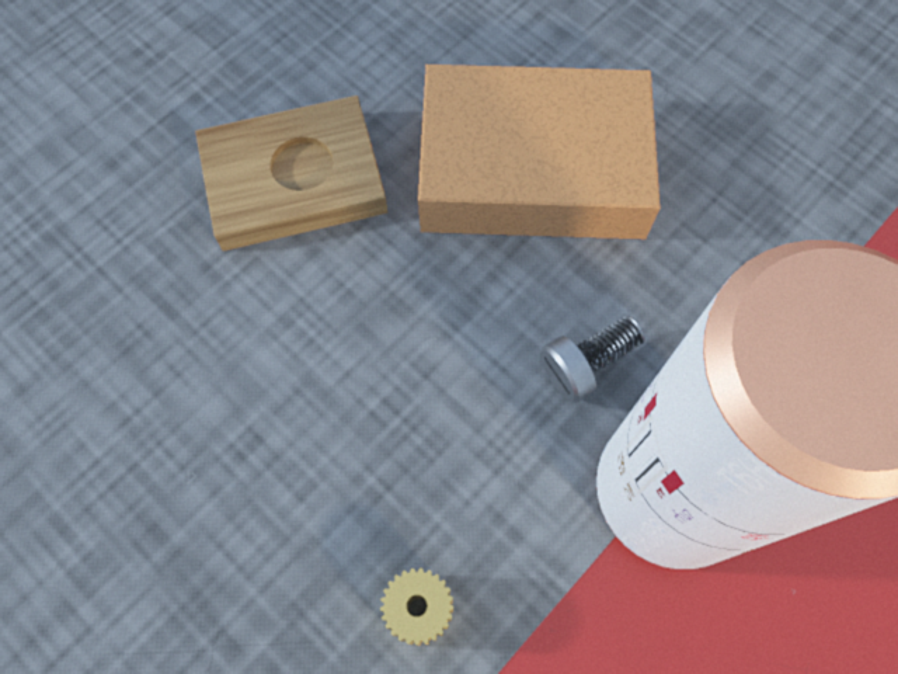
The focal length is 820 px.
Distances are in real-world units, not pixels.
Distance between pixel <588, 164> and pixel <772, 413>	16.7 cm
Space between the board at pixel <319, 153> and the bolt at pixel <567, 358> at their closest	8.3 cm
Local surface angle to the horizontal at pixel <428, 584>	0 deg
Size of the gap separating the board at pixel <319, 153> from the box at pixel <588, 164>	1.3 cm
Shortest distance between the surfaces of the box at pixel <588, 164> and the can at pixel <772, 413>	7.0 cm
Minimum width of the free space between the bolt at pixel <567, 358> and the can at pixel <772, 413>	1.5 cm
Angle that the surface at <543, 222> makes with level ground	90 deg
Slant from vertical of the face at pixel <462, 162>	90 deg
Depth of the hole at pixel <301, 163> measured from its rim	0.4 cm
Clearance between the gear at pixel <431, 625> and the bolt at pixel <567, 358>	7.4 cm
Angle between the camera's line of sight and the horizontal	69 deg
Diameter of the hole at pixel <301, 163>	2.4 cm
